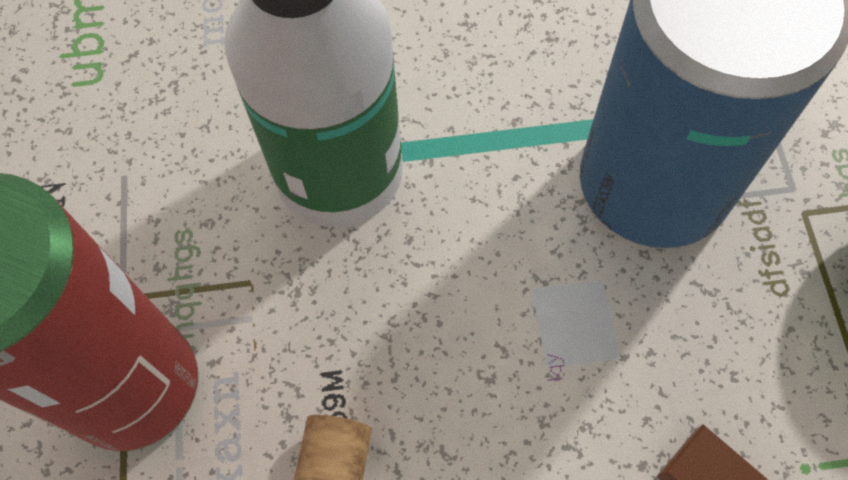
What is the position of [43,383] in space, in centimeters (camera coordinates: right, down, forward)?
(-10.6, 4.0, 24.0)

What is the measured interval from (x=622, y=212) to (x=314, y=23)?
0.15 meters

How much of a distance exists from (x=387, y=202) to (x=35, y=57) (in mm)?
185

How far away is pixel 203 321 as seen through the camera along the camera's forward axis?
0.35m

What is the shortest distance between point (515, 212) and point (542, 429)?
0.09m

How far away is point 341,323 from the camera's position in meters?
0.35

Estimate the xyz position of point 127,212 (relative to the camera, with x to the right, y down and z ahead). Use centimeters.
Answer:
(-12.8, -1.2, 37.2)

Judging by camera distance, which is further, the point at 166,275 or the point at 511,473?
the point at 166,275

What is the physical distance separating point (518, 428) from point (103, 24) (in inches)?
10.68

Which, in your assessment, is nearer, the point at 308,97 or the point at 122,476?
the point at 308,97

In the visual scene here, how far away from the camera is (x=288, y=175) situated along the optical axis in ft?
1.09

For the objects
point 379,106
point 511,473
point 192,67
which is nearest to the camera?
point 379,106

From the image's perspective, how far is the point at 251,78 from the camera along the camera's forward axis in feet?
0.92

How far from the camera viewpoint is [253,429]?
1.094 ft

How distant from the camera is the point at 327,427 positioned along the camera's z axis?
1.010 ft

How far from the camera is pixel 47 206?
0.739 ft

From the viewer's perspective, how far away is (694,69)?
9.96 inches
